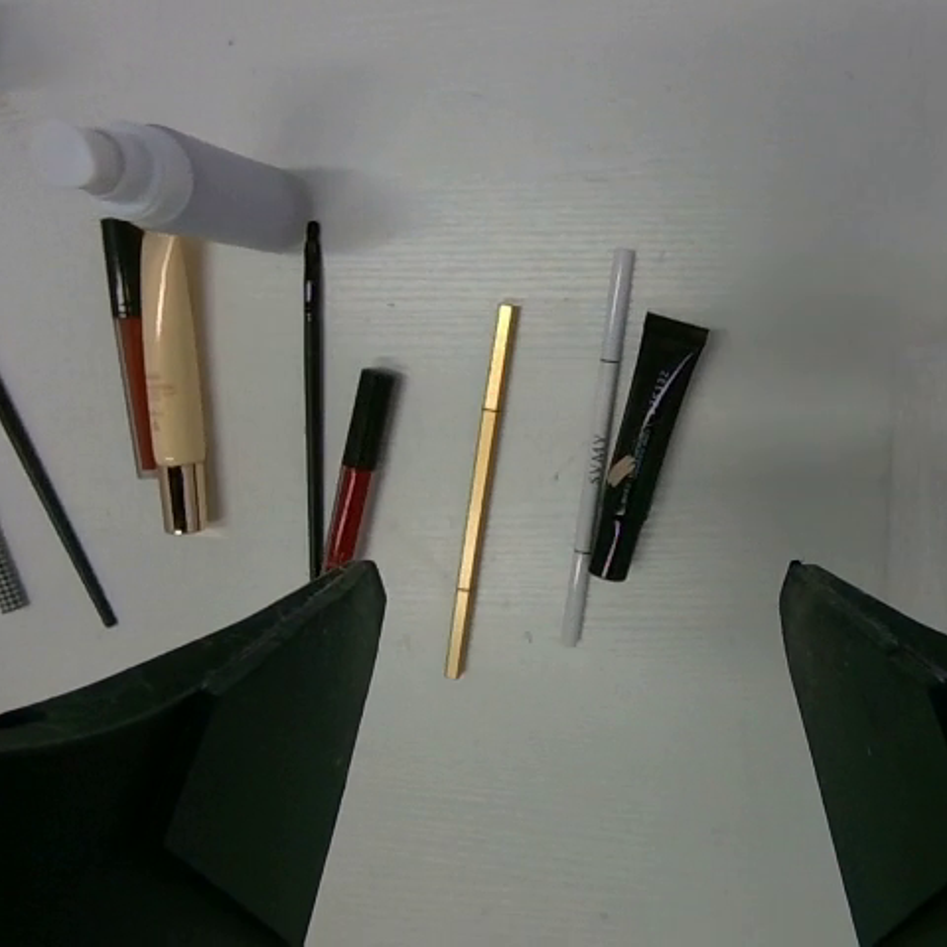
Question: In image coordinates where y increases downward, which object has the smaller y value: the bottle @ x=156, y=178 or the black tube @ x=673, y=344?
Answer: The bottle

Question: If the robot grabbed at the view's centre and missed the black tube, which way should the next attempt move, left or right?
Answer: Right

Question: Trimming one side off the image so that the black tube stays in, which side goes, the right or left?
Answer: Left

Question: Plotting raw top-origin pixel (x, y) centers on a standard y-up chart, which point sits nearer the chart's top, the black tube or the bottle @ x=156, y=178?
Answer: The black tube

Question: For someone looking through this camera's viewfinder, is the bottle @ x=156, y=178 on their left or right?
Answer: Left

